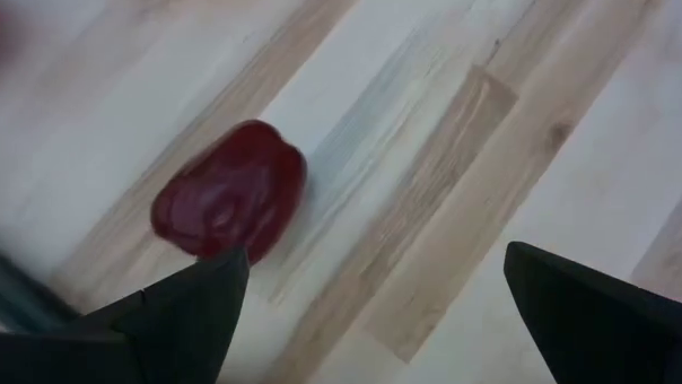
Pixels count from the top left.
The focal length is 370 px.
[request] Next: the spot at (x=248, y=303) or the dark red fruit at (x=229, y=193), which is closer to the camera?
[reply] The dark red fruit at (x=229, y=193).
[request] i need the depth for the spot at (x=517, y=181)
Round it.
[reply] 25 centimeters.
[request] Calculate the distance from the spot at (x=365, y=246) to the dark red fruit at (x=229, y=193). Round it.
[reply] 10 centimeters.
